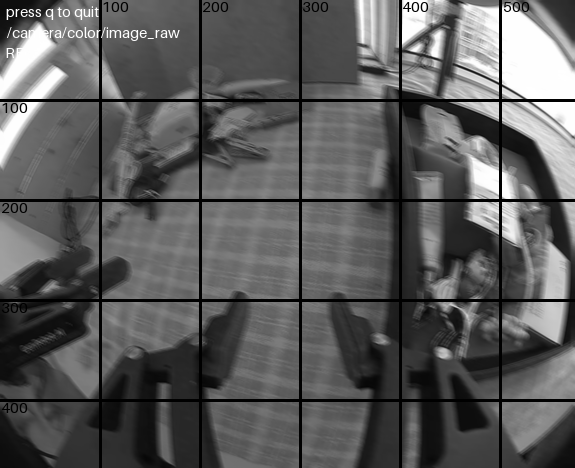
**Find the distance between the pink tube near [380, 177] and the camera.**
Around 20.5 cm

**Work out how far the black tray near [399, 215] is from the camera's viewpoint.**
Around 17.8 cm

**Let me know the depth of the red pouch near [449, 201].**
Around 16.1 cm

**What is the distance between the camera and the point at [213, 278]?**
Around 21.5 cm

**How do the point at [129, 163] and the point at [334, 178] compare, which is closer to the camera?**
The point at [334, 178]

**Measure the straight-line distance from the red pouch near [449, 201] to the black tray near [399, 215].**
Around 5.3 cm

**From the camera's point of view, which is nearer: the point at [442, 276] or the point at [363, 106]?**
The point at [442, 276]

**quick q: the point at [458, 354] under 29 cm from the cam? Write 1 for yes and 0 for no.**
1

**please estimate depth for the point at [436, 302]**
Around 13.3 cm

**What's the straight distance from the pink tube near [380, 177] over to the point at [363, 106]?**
Around 15.1 cm

